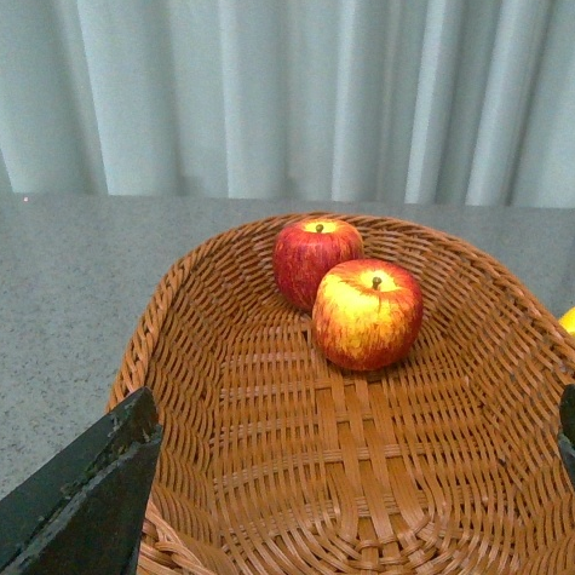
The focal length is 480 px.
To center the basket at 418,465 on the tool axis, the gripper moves 5 centimetres to the right and 14 centimetres down.
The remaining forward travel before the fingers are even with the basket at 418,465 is 10 centimetres.
